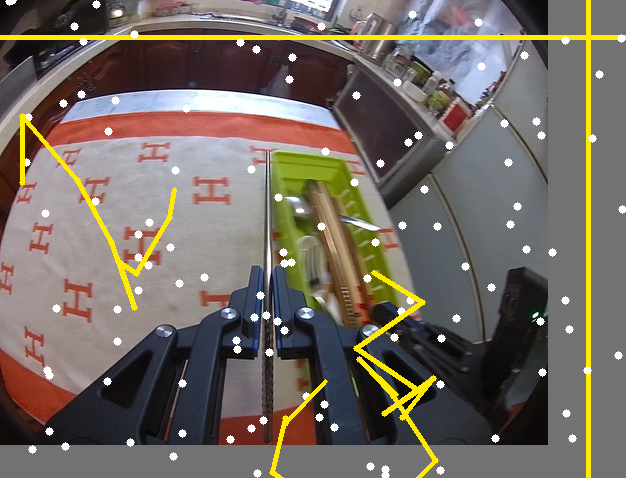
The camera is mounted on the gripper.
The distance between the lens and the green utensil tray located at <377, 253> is 23.2 centimeters.
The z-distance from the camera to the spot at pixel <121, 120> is 29.2 centimeters.
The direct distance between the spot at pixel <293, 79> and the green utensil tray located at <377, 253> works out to 98.4 centimeters.
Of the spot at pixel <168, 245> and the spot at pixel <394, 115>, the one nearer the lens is the spot at pixel <168, 245>.
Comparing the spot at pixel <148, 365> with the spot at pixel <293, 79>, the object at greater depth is the spot at pixel <293, 79>.
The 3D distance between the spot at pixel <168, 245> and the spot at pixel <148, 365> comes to 17.5 centimeters.
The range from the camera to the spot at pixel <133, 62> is 63.4 centimeters.
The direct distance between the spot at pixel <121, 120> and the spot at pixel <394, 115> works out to 84.4 centimeters.
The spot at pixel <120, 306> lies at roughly 16.3 centimeters from the camera.
